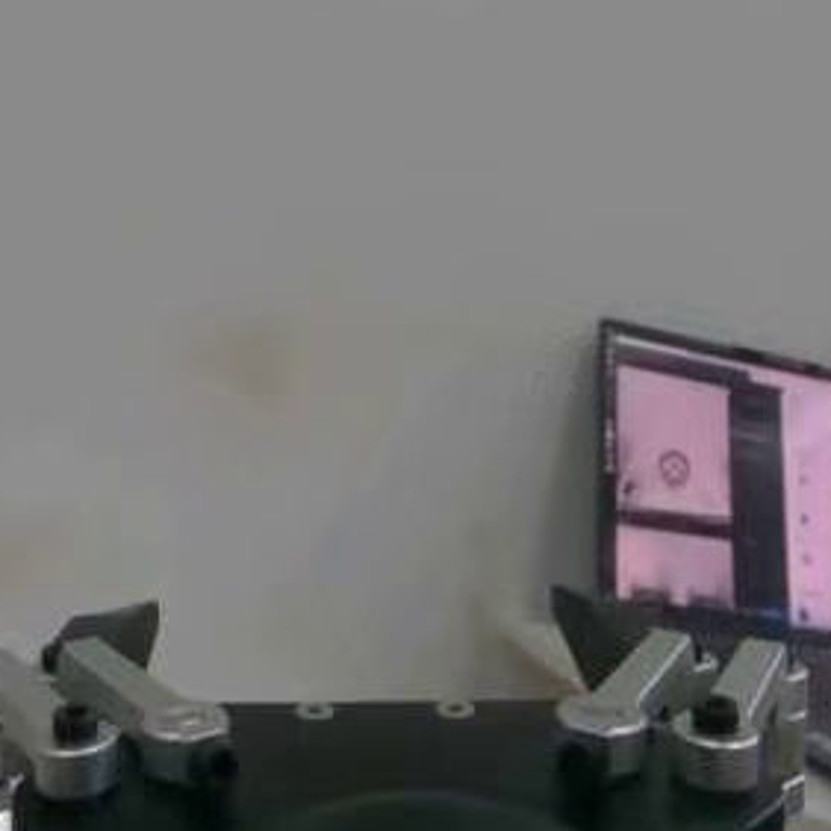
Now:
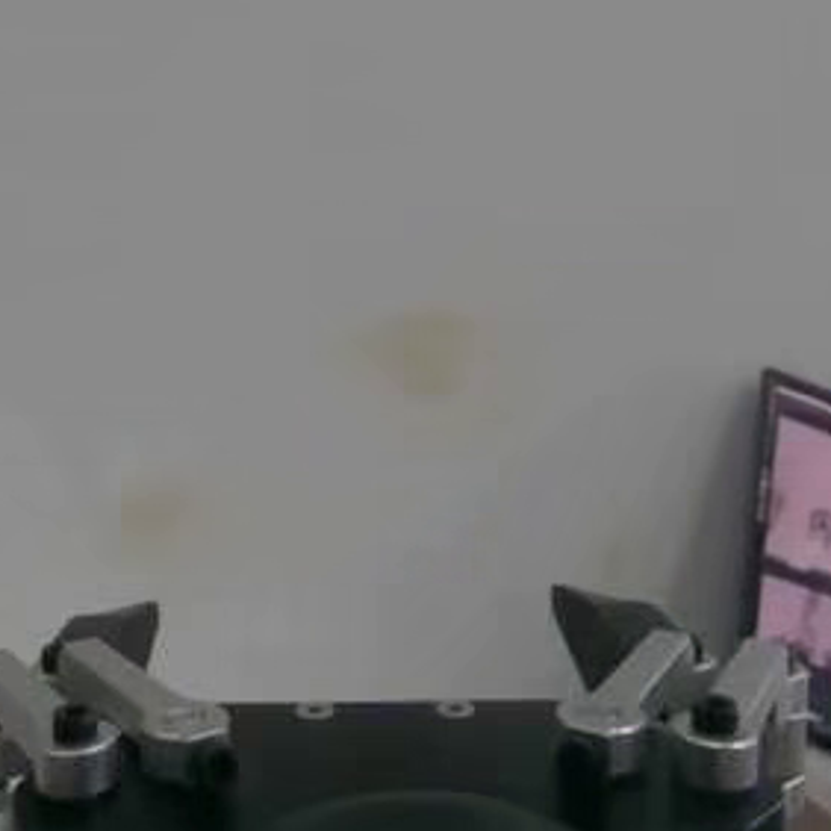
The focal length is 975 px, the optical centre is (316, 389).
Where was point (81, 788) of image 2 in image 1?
on the gripper
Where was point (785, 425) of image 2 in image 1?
[626, 374]
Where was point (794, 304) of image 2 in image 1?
[622, 253]
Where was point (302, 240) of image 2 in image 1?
[112, 261]
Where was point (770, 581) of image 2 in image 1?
[625, 531]
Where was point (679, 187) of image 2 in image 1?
[491, 153]
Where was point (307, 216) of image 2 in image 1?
[115, 236]
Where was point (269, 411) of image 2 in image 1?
[105, 437]
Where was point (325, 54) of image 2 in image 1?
[108, 69]
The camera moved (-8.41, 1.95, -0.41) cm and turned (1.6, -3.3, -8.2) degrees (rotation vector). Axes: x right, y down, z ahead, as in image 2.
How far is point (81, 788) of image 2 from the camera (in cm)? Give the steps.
Same point in image 1: it moves with the camera, so can't triangulate
Estimated depth ≈ 14.8 cm
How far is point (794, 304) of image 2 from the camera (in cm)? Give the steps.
Same point in image 1: (622, 253)
Lens distortion: small
Without the rotation = (622, 253) rotated by (-1.6, 3.3, 8.2) degrees = (698, 328)
Disparity in x = 698 − 794 = -96 px
Pixels from centre = 698 − 316 = 382 px
Depth = (focal length × move right − pixels from centre × move ahead) / disparity = (975 × (-8.41) − 382 × (-0.41)) / (-96) = (-8199.75 − (-156.62)) / (-96) = -8043.13 / (-96) = 83.8 cm
